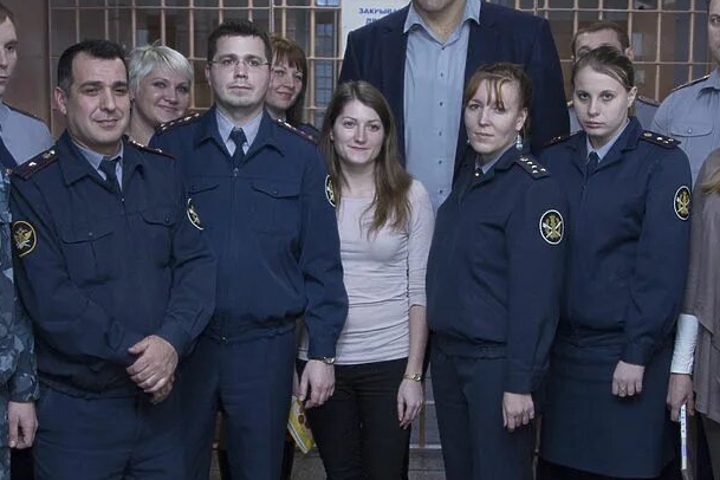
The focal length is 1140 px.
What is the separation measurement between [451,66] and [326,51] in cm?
422

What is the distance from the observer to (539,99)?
347cm

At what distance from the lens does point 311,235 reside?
302 cm

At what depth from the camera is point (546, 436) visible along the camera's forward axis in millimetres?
3122

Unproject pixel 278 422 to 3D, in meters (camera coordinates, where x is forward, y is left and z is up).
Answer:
(3.01, 0.22, -0.49)

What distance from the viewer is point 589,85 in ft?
9.96

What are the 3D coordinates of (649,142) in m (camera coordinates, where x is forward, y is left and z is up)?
(3.02, -0.75, 0.25)

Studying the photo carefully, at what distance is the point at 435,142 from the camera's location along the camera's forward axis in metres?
3.49

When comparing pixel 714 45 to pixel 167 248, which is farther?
pixel 714 45

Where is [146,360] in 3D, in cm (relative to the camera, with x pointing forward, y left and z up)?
(260, 49, -28)

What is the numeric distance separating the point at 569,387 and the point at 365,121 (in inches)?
35.1

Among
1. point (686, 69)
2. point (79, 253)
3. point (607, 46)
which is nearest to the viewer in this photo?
point (79, 253)

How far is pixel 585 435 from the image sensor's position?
9.92ft

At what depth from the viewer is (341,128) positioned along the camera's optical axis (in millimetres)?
3131

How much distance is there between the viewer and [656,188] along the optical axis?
2.96 meters

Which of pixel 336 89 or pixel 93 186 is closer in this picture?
pixel 93 186

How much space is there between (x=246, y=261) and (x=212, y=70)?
54 centimetres

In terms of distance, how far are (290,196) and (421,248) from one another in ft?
1.33

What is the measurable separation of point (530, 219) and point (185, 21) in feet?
14.0

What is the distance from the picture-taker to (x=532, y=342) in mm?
2843

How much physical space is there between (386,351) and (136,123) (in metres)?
1.30

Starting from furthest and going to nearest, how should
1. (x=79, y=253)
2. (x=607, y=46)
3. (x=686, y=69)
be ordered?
(x=686, y=69) → (x=607, y=46) → (x=79, y=253)
